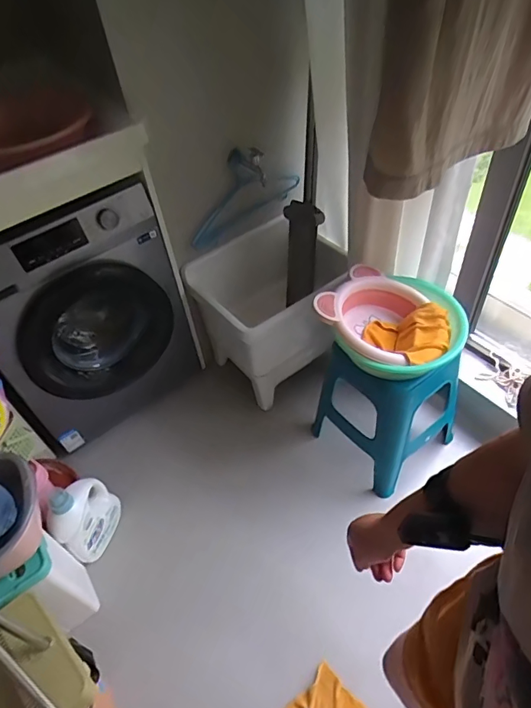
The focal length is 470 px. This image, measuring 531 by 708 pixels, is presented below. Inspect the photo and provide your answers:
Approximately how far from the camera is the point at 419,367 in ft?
3.64

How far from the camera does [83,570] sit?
4.428ft

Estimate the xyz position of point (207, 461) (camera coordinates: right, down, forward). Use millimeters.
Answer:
(-218, 407, 1773)

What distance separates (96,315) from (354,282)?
2.634ft

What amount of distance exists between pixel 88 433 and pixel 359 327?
3.296 ft

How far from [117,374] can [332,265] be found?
83.5cm

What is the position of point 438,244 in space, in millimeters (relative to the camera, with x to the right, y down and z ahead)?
(513, -326, 1389)

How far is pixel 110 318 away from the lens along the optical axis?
1.49m

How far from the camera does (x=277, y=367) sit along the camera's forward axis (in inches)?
63.17

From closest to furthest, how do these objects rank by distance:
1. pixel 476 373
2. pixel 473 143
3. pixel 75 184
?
pixel 473 143
pixel 75 184
pixel 476 373

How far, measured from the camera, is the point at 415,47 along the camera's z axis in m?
0.37

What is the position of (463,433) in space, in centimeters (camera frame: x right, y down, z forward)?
(65.6, 26.4, 155.1)

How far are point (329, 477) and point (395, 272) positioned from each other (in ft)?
2.52

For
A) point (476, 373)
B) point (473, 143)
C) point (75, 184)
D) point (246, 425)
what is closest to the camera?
point (473, 143)

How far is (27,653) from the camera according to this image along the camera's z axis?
0.93 meters

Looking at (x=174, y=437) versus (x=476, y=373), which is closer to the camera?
(x=476, y=373)

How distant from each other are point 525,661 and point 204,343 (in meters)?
1.56

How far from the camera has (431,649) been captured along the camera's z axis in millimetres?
586

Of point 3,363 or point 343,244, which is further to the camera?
point 343,244

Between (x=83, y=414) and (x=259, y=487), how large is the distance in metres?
0.65

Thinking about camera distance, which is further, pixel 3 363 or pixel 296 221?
pixel 296 221

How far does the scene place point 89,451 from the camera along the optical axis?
167.0 cm

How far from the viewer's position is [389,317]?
136.8 centimetres
